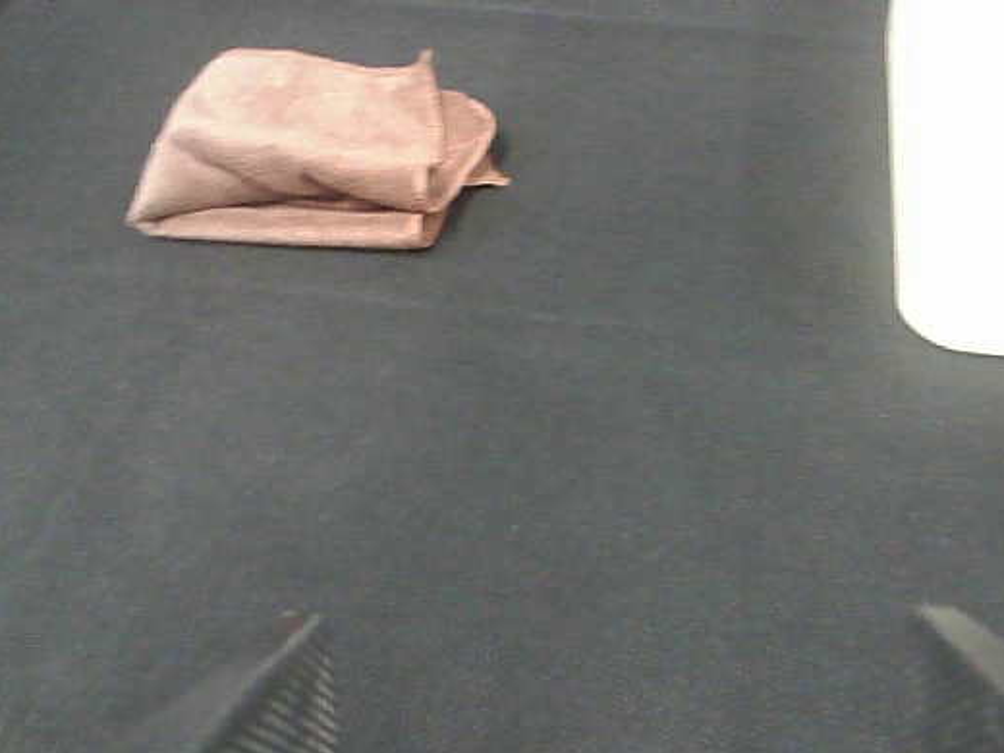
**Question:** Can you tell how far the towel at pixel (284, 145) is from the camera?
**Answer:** 519mm

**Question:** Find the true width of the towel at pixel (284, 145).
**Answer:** 179mm

